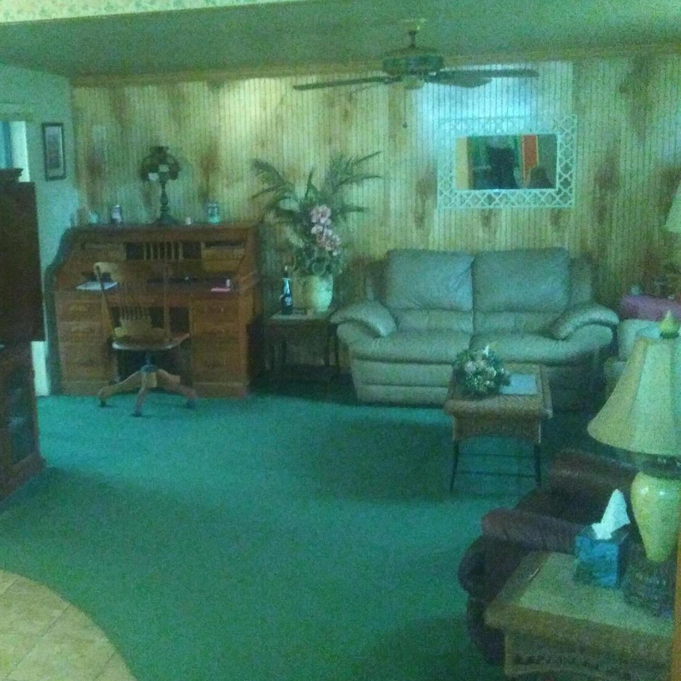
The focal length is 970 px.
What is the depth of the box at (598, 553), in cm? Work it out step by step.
Opposite edges: (591, 527), (591, 585)
True size ≈ 15.4 cm
Apparent size = 585 − 527 = 58 px
Distance = focal length × true size / apparent size = 970 × 15.4 / 58 = 257.6 cm
